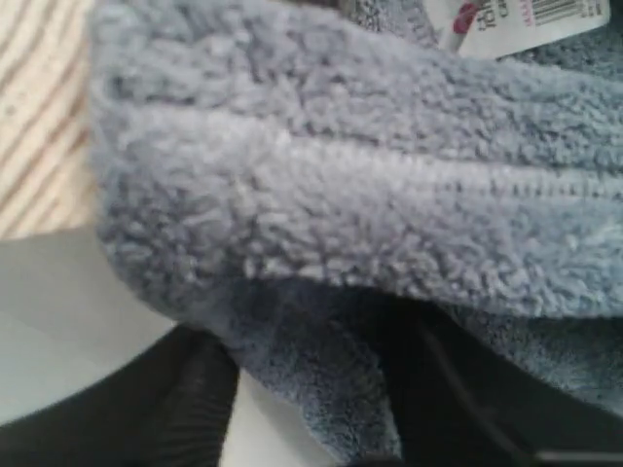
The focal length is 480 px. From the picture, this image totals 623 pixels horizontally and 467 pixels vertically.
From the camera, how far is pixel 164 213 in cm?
6.0

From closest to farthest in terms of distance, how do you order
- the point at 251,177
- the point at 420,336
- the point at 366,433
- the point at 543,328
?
the point at 251,177
the point at 420,336
the point at 366,433
the point at 543,328

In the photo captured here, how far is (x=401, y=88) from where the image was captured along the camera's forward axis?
0.068 m

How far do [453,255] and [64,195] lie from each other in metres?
0.057

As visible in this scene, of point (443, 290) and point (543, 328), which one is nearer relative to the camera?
point (443, 290)

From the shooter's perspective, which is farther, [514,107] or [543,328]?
[543,328]

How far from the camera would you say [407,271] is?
75 mm

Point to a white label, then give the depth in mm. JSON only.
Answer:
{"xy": [526, 19], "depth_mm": 129}

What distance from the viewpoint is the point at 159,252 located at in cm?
6.3

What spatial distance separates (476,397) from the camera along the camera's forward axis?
68 millimetres

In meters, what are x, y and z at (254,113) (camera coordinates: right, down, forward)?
(-0.007, -0.012, 0.060)

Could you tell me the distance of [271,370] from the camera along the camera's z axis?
111mm

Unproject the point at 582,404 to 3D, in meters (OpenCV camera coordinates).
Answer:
(0.037, 0.026, 0.066)

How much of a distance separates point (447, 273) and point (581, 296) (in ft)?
0.117

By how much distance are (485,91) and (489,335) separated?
0.084 m

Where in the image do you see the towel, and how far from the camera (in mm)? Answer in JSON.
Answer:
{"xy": [370, 175], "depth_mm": 67}

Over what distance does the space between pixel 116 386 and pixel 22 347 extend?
0.077m

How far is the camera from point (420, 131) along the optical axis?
0.232ft

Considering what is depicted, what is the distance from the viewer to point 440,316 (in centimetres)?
9.8
